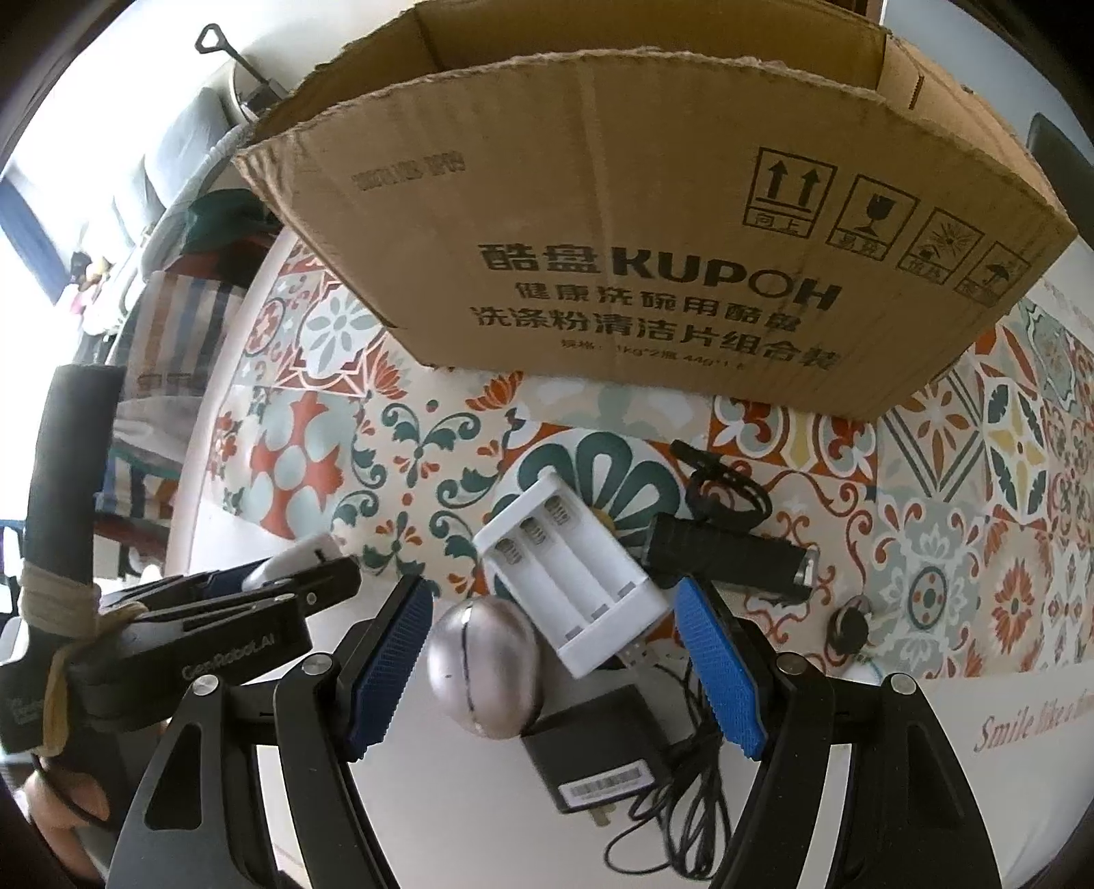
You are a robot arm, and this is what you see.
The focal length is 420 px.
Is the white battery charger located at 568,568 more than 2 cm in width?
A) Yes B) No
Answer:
A)
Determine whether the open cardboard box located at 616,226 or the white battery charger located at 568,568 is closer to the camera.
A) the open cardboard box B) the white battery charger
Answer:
A)
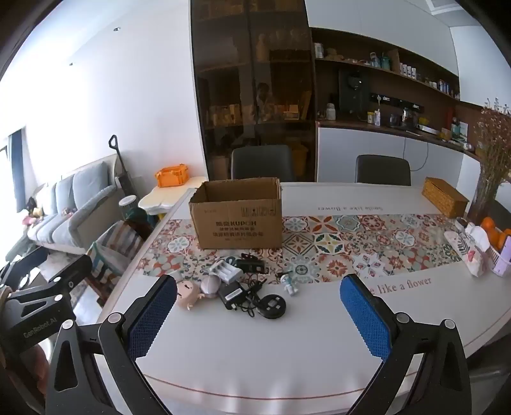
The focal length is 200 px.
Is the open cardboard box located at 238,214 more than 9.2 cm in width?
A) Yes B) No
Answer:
A)
